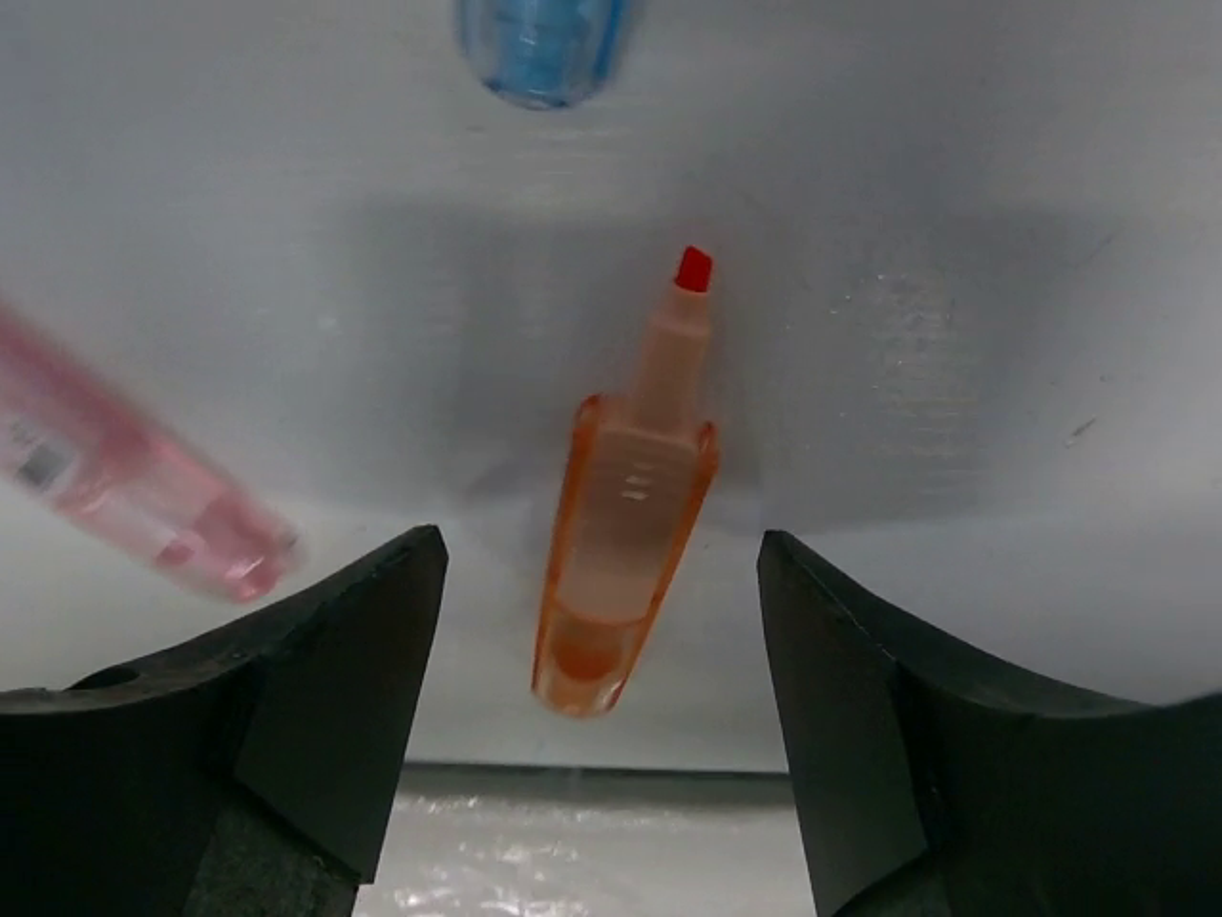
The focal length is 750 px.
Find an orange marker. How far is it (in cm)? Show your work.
Location: (627, 516)
Opposite edges: (566, 468), (705, 495)
Span in pixels = √((705 - 566)² + (495 - 468)²) = 142 px
Physical span ≈ 2.6 cm
Depth = focal length × physical span / span in pixels = 750 × 2.6 / 142 = 13.7 cm
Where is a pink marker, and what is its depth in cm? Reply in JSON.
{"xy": [134, 488], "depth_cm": 14.9}
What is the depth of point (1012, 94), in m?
0.106
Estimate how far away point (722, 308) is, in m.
0.127
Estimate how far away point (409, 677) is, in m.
0.127
